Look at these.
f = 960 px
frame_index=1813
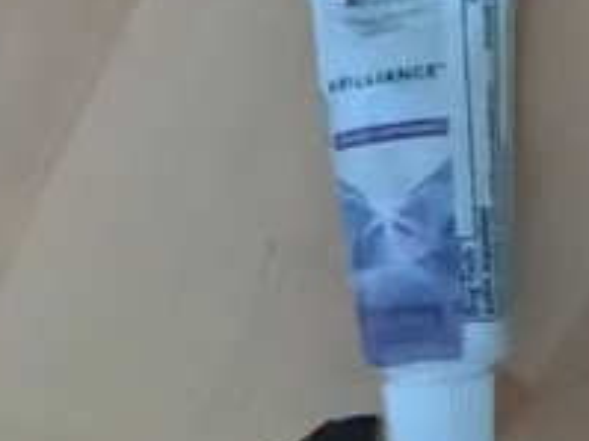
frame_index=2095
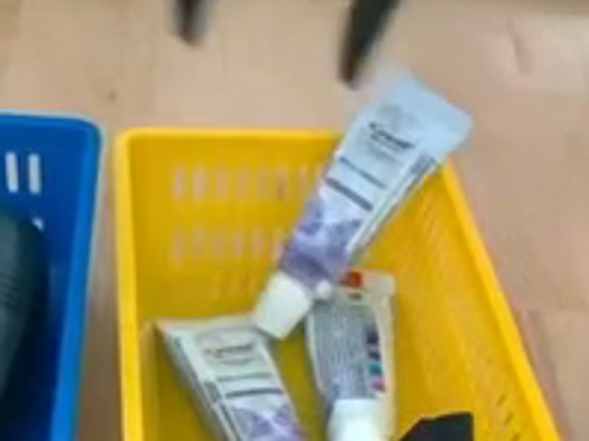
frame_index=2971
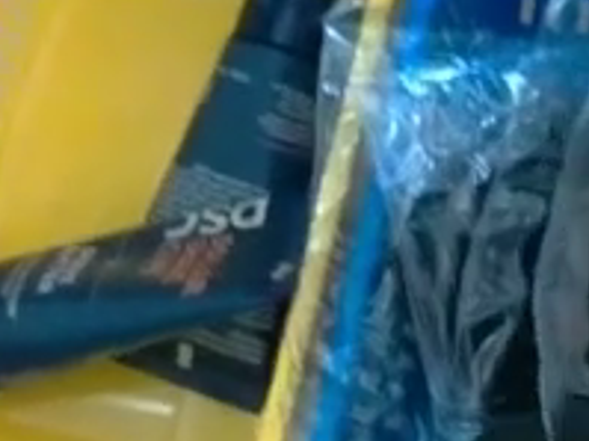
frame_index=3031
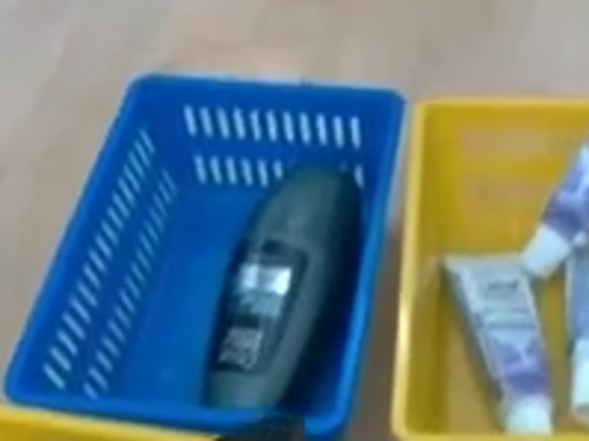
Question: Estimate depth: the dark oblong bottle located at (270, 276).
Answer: Approximately 14.2 inches

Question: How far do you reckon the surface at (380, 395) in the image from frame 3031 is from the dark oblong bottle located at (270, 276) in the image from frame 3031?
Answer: Approximately 2.5 inches

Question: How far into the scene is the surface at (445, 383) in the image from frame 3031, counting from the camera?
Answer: Approximately 14.2 inches

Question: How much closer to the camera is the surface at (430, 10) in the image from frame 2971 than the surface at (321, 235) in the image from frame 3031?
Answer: 6.7 inches

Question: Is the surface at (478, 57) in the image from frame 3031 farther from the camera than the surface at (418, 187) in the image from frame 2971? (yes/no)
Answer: Yes

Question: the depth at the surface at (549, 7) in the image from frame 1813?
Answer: Approximately 5.8 inches

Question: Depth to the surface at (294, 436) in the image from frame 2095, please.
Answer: Approximately 11.4 inches

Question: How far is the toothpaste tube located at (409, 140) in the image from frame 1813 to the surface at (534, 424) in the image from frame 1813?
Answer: Approximately 2.0 inches

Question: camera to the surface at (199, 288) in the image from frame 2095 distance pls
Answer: Approximately 14.1 inches

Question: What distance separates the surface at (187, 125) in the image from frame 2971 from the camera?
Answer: Approximately 9.4 inches

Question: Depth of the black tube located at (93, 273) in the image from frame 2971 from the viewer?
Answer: Approximately 8.4 inches

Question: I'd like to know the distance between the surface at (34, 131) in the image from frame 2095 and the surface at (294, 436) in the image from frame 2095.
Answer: Approximately 5.2 inches

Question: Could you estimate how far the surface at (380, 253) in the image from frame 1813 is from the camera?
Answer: Approximately 5.5 inches

